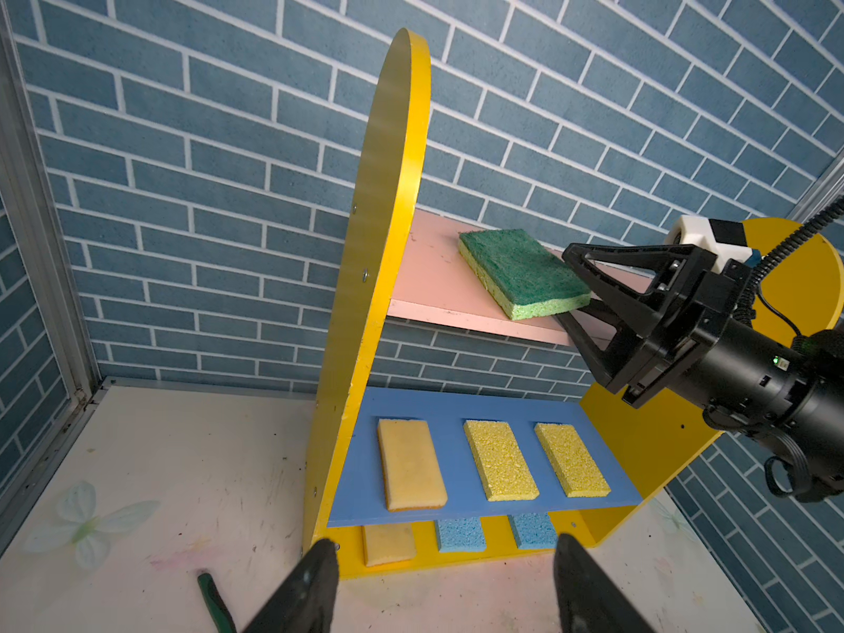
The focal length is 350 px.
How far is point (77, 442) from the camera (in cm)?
49.5
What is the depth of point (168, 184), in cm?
45.8
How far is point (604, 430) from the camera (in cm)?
65.5
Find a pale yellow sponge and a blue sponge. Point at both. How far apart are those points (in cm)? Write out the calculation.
Pale yellow sponge: pixel (506, 476), depth ≈ 49.2 cm
Blue sponge: pixel (460, 533), depth ≈ 55.6 cm
Offset across the image ≈ 12.0 cm
Depth offset = 55.6 - 49.2 = 6.4 cm
Straight-line distance = √(offset across the image² + depth offset²) = √(12.0² + 6.4²) = 13.6 cm
